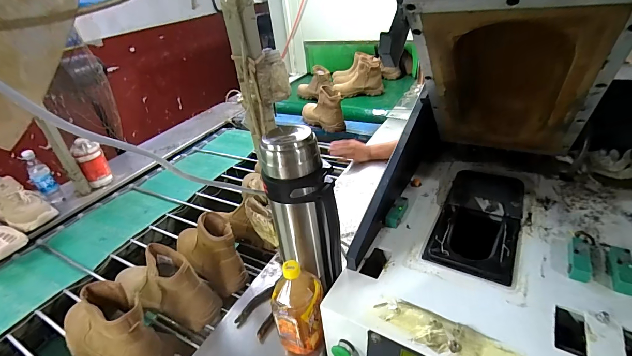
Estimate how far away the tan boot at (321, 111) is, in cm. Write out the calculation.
Endpoints: (325, 85), (325, 131)
True span ≈ 22.8 cm
Span in the image = 131 - 85 = 46 px
Focal length ≈ 330 px
Depth = focal length · true span / span in the image = 330 · 22.8 / 46 = 163.6 cm
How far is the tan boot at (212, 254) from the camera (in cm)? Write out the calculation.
Endpoints: (186, 228), (240, 289)
True span ≈ 21.1 cm
Span in the image = √((240 - 186)² + (289 - 228)²) = 81 px
Depth = focal length · true span / span in the image = 330 · 21.1 / 81 = 86.0 cm
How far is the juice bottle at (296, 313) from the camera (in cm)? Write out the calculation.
Endpoints: (297, 261), (296, 355)
True span ≈ 17.4 cm
Span in the image = √((297 - 296)² + (355 - 261)²) = 94 px
Depth = focal length · true span / span in the image = 330 · 17.4 / 94 = 61.1 cm
